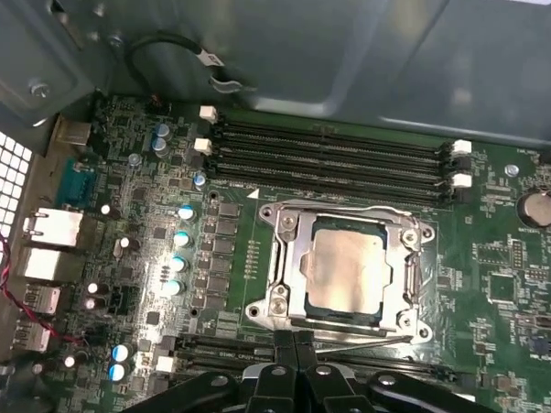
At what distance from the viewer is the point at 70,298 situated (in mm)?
191

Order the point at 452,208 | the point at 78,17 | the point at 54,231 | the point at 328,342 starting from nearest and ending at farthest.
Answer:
1. the point at 78,17
2. the point at 54,231
3. the point at 328,342
4. the point at 452,208

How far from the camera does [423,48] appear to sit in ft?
0.516

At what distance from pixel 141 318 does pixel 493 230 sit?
0.682ft

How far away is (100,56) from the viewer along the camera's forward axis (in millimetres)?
169

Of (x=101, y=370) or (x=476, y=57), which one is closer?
(x=476, y=57)

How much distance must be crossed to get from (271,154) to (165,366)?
0.127 metres

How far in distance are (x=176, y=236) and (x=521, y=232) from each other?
0.201m

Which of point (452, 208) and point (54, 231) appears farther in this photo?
point (452, 208)

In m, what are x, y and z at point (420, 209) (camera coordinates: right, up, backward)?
(0.086, -0.002, -0.215)

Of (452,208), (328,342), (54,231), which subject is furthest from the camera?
(452,208)

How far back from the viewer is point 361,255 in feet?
0.654

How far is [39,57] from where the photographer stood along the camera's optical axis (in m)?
0.139

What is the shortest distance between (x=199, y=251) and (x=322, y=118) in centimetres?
11.0

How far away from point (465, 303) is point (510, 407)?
0.187ft

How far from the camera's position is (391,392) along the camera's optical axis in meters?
0.102

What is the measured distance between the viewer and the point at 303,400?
0.112 m

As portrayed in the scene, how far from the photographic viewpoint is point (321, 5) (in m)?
0.143

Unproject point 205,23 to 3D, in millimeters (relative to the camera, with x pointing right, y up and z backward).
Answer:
(-32, 82, -162)

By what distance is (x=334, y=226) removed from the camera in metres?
0.208

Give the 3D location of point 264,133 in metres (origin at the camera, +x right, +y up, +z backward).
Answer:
(-0.007, 0.044, -0.218)

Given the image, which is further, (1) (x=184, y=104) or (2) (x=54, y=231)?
(1) (x=184, y=104)
